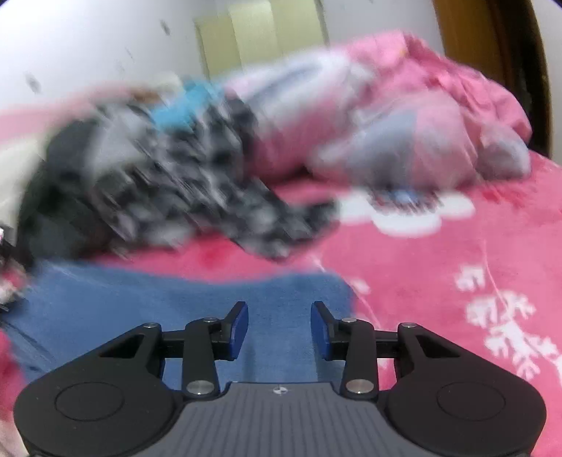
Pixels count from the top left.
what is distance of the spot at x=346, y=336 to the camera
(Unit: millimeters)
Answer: About 90 millimeters from the camera.
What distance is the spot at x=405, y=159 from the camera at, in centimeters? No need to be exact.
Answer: Around 42 centimeters.
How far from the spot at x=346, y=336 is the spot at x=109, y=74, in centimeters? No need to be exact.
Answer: roughly 177 centimeters
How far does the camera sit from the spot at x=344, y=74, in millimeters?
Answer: I'd estimate 496 millimeters.
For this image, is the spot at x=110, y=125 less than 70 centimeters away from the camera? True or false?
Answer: True.
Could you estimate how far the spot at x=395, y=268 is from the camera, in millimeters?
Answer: Depth: 268 millimeters.
